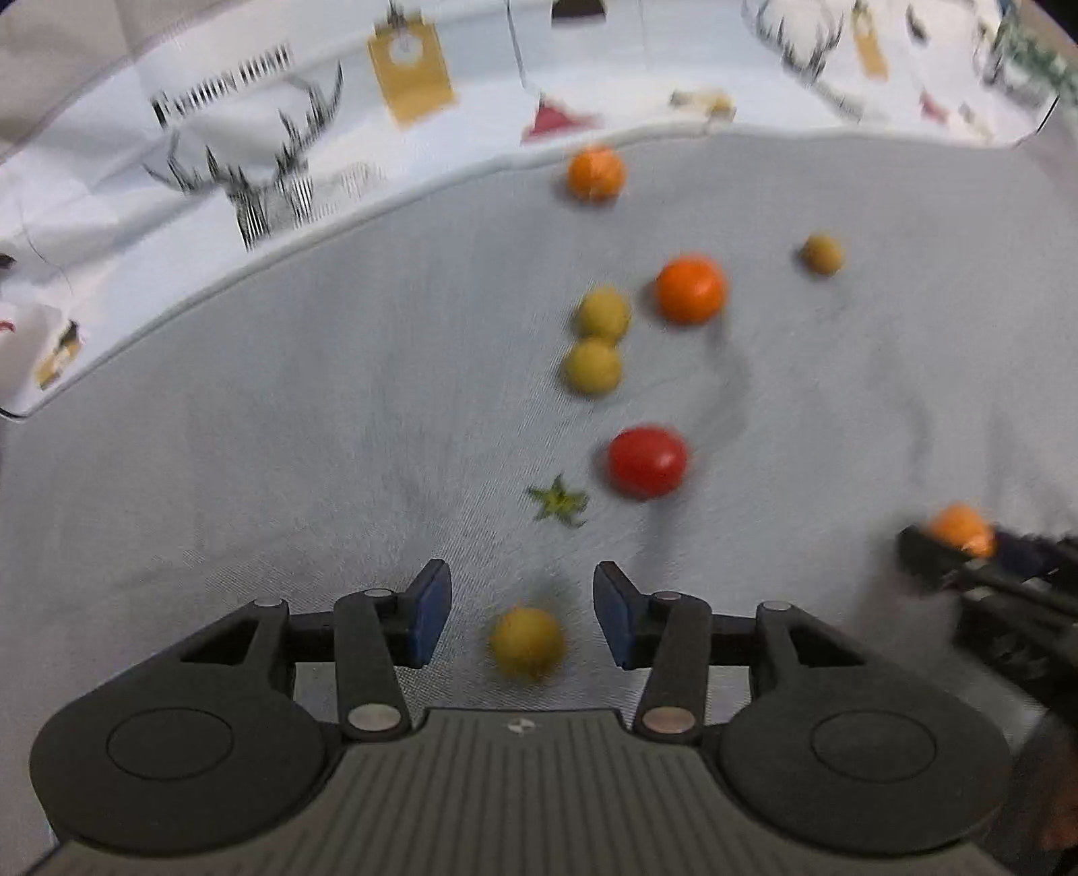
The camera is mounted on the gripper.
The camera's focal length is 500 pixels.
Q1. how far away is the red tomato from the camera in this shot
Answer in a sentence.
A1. I'd say 192 mm.

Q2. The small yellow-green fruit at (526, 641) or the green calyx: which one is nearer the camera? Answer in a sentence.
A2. The closer one is the small yellow-green fruit.

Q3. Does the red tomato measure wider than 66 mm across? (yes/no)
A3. No.

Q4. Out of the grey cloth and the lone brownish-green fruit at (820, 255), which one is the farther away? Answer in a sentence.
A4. The lone brownish-green fruit is further away.

